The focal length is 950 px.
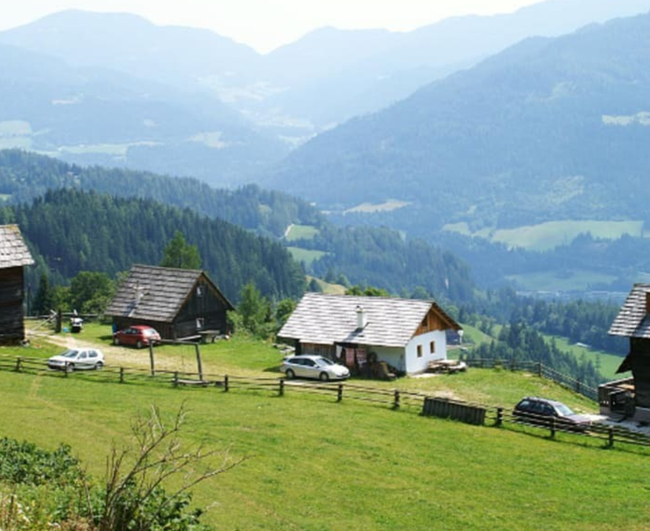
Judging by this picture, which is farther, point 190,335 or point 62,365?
point 190,335

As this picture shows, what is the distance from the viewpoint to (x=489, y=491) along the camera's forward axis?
31.3 m

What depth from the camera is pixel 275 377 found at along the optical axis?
2165 inches

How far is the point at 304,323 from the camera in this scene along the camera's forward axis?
6616cm

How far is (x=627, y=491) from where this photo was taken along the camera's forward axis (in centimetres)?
3214

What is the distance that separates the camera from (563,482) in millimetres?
33016

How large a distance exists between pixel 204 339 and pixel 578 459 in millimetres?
40597

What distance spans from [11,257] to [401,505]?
3886 cm

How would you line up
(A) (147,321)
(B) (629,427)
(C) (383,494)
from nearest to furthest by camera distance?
(C) (383,494), (B) (629,427), (A) (147,321)

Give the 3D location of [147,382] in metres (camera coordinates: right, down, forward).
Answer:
(-9.27, 6.10, 49.35)

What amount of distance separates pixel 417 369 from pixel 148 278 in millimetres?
23888

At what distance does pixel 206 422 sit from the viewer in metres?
38.2

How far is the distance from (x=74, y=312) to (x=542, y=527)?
56305 millimetres

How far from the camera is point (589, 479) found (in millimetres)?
33576

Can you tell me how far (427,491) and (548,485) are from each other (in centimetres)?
466

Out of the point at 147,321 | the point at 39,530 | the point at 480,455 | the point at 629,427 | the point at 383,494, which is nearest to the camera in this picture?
the point at 39,530

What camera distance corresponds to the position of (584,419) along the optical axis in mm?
44821

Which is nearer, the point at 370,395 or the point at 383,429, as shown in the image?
the point at 383,429

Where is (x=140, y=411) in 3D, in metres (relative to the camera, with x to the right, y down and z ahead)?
(-7.49, 5.96, 38.50)

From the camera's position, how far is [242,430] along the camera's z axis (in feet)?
122

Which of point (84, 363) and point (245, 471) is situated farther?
point (84, 363)

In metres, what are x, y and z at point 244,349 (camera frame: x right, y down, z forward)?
(-5.97, 6.21, 70.09)

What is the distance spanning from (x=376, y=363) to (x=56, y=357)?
20.2m
